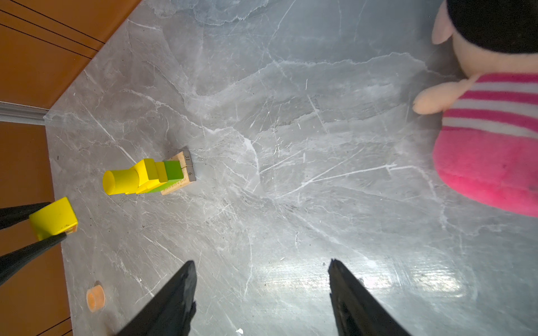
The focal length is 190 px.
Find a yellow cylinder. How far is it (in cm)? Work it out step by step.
Pixel: (120, 181)
Edge pixels: (120, 170), (121, 193)
Size in the image = sqrt((121 - 120)**2 + (193 - 170)**2) = 23 px
Real size ~ 2.9 cm
Distance from the camera = focal length * real size / size in the image = 190 * 2.9 / 23 = 24.0 cm
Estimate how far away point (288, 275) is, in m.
0.246
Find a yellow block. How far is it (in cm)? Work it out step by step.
Pixel: (55, 219)
Edge pixels: (46, 206), (59, 233)
Size in the image = sqrt((59 - 46)**2 + (233 - 206)**2) = 30 px
Real size ~ 2.8 cm
Distance from the camera = focal length * real size / size in the image = 190 * 2.8 / 30 = 17.7 cm
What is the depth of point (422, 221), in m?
0.182
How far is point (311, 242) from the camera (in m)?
0.231
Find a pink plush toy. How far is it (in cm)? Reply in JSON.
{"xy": [486, 144], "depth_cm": 12.0}
